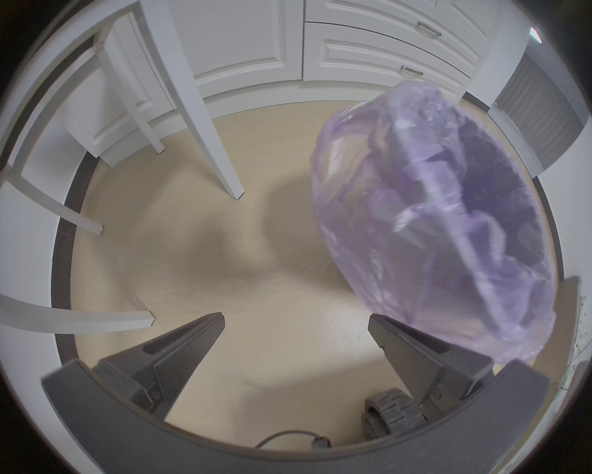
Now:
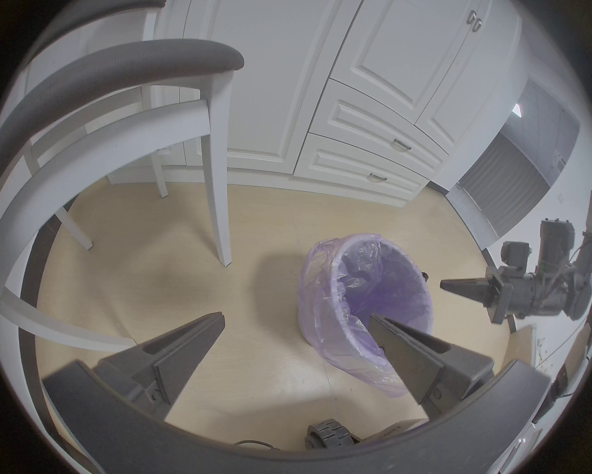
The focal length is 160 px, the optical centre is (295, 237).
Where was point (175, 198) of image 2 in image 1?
[173, 149]
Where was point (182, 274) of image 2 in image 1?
[189, 222]
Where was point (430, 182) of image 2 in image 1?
[467, 94]
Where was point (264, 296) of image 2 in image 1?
[293, 226]
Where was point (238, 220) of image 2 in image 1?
[246, 145]
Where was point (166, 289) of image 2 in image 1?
[174, 244]
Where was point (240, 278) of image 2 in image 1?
[257, 209]
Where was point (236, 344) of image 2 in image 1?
[264, 295]
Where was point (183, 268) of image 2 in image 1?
[189, 215]
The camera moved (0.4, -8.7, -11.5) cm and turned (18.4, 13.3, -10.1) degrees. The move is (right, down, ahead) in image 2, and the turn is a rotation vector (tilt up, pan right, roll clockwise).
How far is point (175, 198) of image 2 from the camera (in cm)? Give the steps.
Match in image 1: (173, 149)
Lens distortion: too large to triangulate
Estimated depth ≈ 48.8 cm
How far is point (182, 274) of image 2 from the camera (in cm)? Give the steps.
Match in image 1: (189, 222)
Lens distortion: too large to triangulate
Estimated depth ≈ 36.6 cm
